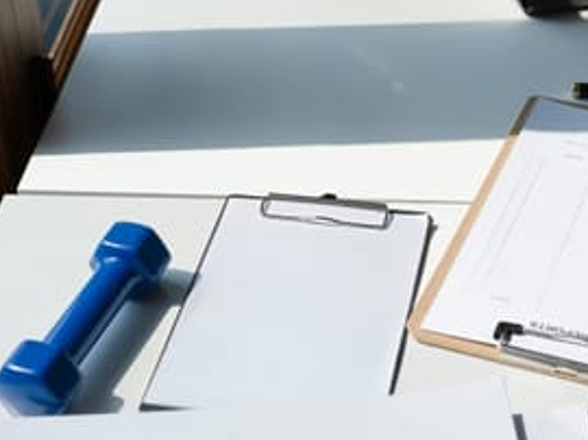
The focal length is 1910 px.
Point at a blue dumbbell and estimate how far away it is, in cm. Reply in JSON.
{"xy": [81, 321], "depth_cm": 122.0}
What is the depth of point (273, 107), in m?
1.455
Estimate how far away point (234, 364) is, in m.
1.225
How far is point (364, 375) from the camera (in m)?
1.222
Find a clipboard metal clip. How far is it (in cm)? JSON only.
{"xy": [580, 343], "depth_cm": 123.2}
